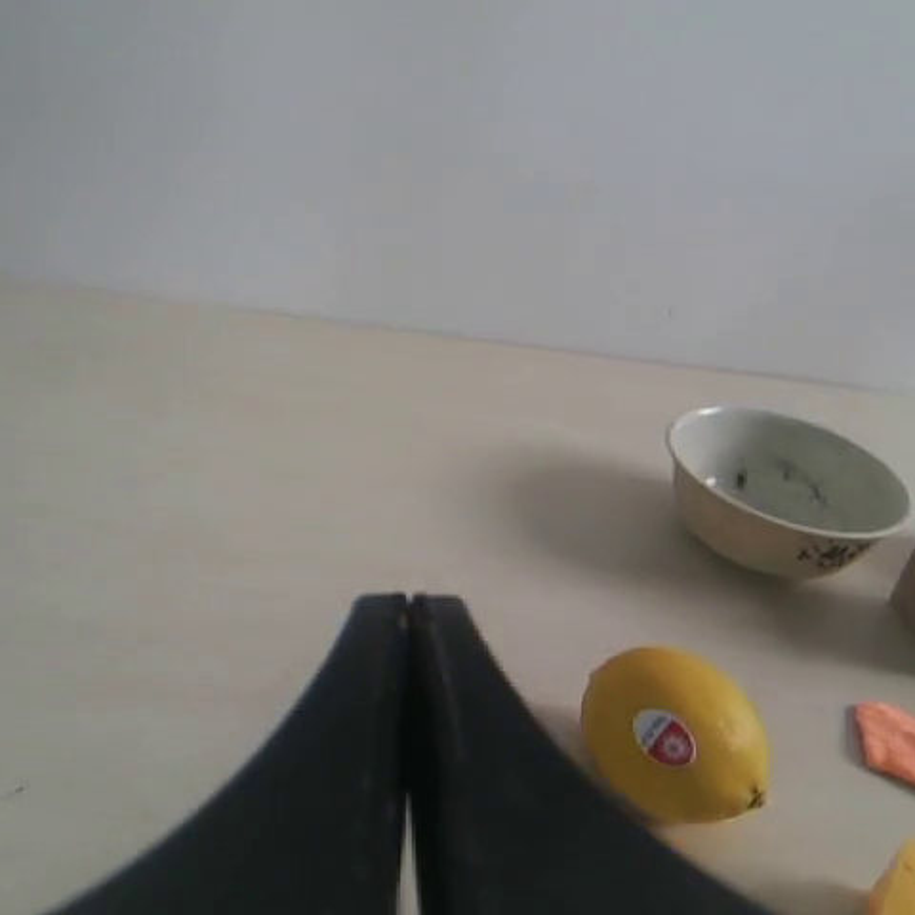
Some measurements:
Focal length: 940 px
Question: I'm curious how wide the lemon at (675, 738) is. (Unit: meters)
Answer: Approx. 0.060 m

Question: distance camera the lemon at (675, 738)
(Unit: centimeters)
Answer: Approx. 32.7 cm

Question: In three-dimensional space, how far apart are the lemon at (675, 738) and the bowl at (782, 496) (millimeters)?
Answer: Approx. 266 mm

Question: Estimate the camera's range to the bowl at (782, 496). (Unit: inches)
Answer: Approx. 21.7 in

